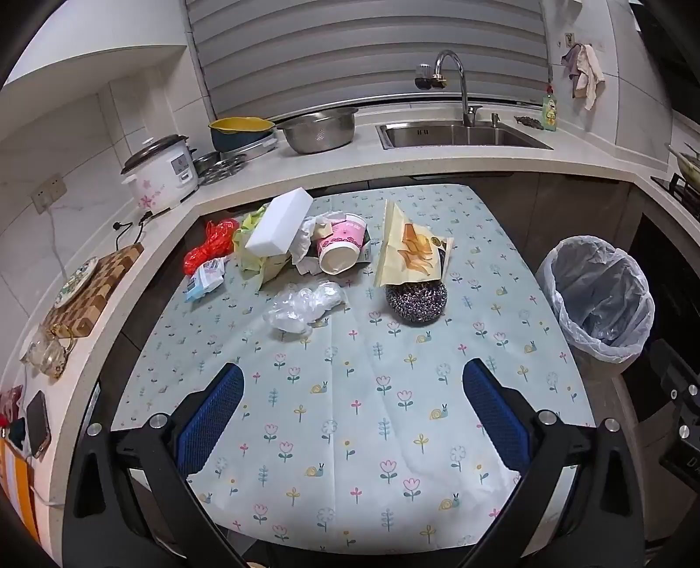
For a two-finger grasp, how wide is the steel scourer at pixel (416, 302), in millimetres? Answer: 73 mm
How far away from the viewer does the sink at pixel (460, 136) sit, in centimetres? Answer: 94.1 cm
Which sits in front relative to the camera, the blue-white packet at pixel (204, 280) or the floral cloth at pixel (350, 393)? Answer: The floral cloth
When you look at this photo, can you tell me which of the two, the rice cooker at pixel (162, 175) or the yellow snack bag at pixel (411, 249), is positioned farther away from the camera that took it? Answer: The rice cooker
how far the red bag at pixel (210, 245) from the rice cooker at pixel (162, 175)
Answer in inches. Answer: 15.3 in
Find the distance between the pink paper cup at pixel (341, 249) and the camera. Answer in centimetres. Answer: 36.1 cm
